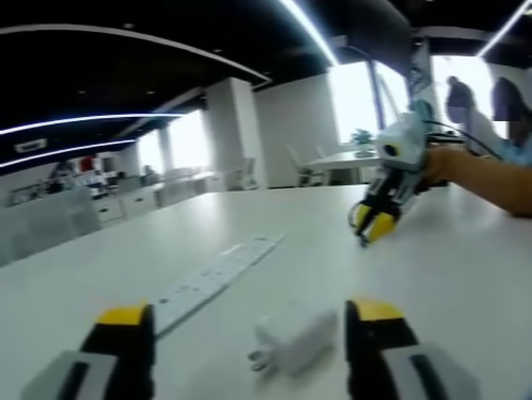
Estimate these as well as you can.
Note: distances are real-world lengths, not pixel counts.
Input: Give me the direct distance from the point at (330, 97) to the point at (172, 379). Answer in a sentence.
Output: The point at (330, 97) and the point at (172, 379) are 4.87 m apart.
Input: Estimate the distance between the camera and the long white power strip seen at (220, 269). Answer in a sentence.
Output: The long white power strip seen at (220, 269) lies at roughly 0.28 m from the camera.
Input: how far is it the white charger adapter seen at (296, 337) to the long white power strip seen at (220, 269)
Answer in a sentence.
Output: A string stretched from the white charger adapter seen at (296, 337) to the long white power strip seen at (220, 269) would measure 0.18 m.
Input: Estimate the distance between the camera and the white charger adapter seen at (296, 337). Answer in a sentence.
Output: Relative to the camera, the white charger adapter seen at (296, 337) sits at a depth of 0.11 m.
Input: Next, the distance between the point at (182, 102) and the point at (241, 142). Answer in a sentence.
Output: The straight-line distance between the point at (182, 102) and the point at (241, 142) is 2.00 m.
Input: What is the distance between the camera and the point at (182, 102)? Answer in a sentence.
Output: The point at (182, 102) appears at a camera distance of 4.66 m.
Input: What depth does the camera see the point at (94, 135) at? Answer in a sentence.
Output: The point at (94, 135) is at a depth of 4.77 m.
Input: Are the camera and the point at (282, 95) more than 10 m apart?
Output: no
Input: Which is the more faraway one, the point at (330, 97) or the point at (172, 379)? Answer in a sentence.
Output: Of the pair the point at (330, 97) and the point at (172, 379), the one farther out is the point at (330, 97).
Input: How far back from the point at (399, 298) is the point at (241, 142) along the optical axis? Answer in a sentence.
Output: The depth offset of the point at (241, 142) relative to the point at (399, 298) is 3.94 m.
